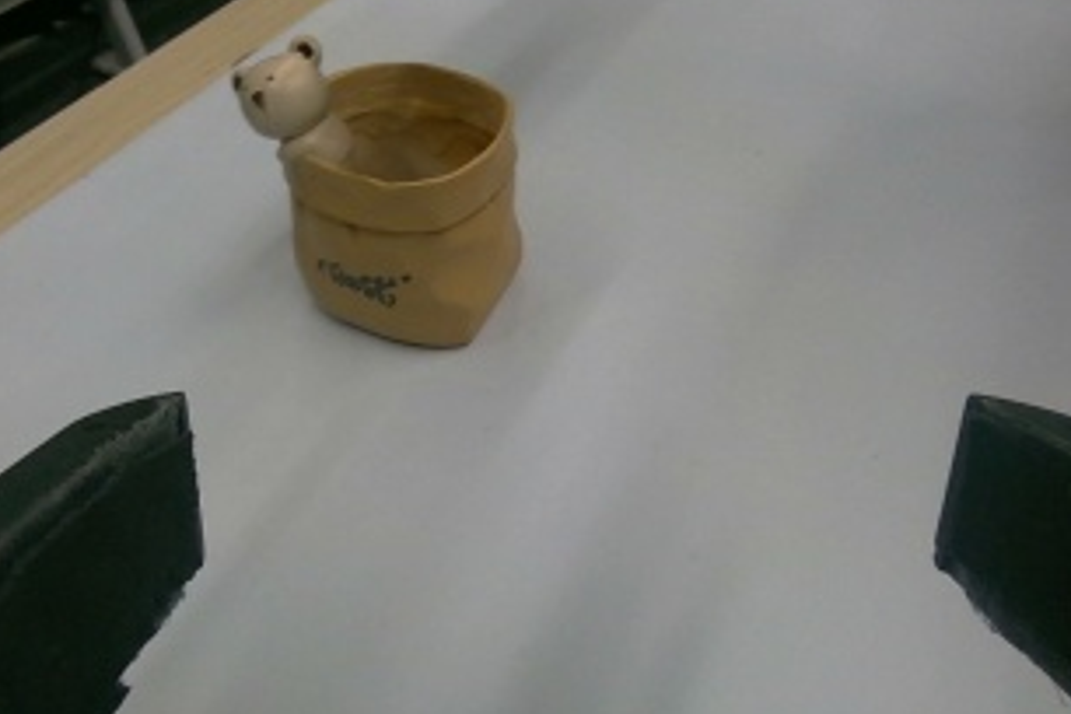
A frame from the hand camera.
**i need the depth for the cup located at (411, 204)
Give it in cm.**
23.2 centimetres from the camera.

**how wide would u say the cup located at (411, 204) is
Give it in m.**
I'd say 0.073 metres.

